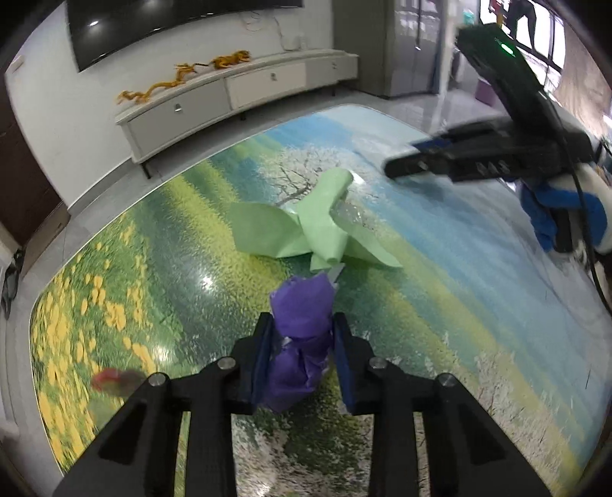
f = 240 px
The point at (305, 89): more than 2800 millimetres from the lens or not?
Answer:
No
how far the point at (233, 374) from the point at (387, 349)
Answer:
87 millimetres
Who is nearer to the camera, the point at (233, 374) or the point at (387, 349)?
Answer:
The point at (233, 374)
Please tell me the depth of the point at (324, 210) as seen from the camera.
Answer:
126 millimetres
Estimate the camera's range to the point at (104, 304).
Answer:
143 millimetres
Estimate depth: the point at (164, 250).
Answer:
169 millimetres
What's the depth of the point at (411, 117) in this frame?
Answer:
1334 millimetres
